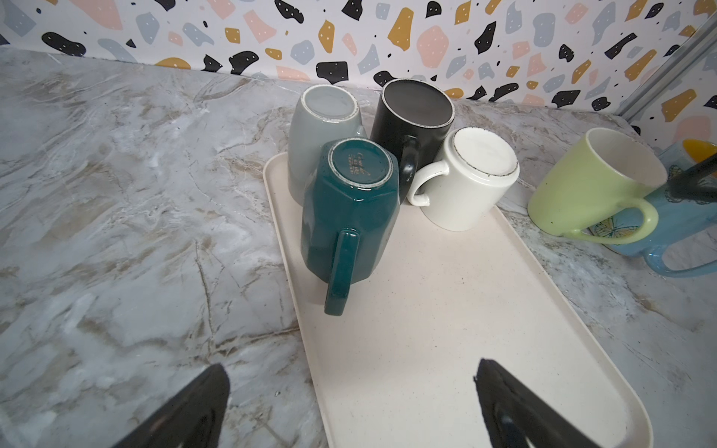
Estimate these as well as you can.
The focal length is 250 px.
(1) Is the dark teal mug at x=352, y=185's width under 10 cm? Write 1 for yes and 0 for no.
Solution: 1
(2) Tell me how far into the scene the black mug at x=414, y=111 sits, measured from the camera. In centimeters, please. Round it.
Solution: roughly 24 cm
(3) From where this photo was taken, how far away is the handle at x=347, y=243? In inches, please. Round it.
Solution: roughly 7 in
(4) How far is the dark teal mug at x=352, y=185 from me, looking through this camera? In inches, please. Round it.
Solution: roughly 6 in
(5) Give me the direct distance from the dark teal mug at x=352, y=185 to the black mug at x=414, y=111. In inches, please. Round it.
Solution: roughly 5 in
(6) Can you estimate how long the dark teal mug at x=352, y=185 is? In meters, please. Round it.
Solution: roughly 0.12 m
